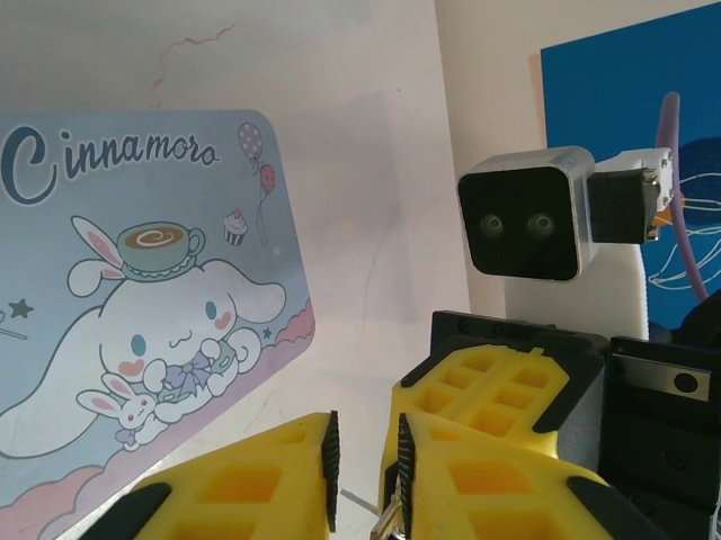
Which is at less depth: the spot at (621,424) or the spot at (536,61)?
spot at (621,424)
camera to the spot at (557,226) longer than camera to the spot at (331,192)? Answer yes or no.
no
Give me the depth of the spot at (370,302). I need it in inches. Round it. Just the number.
18
depth of the spot at (252,311)
I need it in inches. Round it. Just the number.
8
